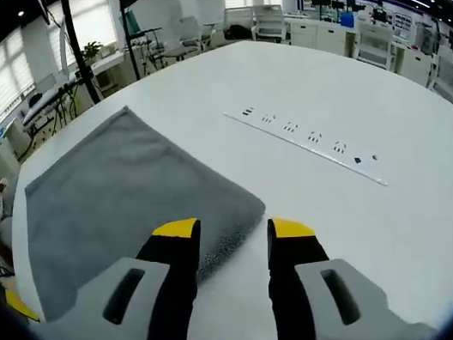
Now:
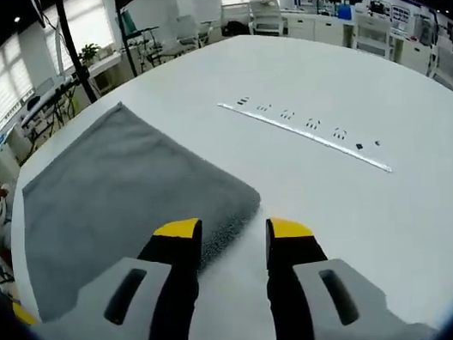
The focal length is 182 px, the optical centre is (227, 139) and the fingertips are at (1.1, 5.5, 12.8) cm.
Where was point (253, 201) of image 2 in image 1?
[259, 211]
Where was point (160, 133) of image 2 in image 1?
[167, 140]
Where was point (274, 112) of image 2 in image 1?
[278, 125]
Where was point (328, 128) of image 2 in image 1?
[328, 141]
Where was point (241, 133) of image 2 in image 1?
[246, 144]
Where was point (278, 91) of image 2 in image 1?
[280, 99]
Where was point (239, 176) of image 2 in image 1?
[246, 187]
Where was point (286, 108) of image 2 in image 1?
[290, 120]
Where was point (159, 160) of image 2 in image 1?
[166, 167]
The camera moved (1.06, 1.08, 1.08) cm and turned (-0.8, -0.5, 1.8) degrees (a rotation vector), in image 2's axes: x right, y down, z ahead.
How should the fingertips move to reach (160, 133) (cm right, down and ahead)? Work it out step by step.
Match in image 1: (167, 140)
Lens distortion: small
Without the rotation = (167, 140) rotated by (0.8, 0.5, -1.8) degrees = (169, 139)
Parallax in x = 169 - 160 = 9 px, too small to triangulate
Depth by eye ≈ 28.1 cm
Right of the camera ≈ -11.0 cm
Down from the camera ≈ -1.0 cm
From the fingertips = (right, down, depth) - fingertips = (-11.0, -1.0, 28.1) - (1.1, 5.5, 12.8) = (-12.1, -6.5, 15.3) cm
Between the fingers? no
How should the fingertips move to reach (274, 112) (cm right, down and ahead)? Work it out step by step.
Match in image 1: (278, 125)
Lens distortion: small
Without the rotation = (278, 125) rotated by (0.8, 0.5, -1.8) degrees = (279, 121)
Parallax in y = 121 - 112 = 9 px, too small to triangulate
Depth by eye ≈ 27.4 cm
Right of the camera ≈ 7.3 cm
Down from the camera ≈ -4.2 cm
From the fingertips = (right, down, depth) - fingertips = (7.3, -4.2, 27.4) - (1.1, 5.5, 12.8) = (6.2, -9.7, 14.6) cm
Between the fingers? no
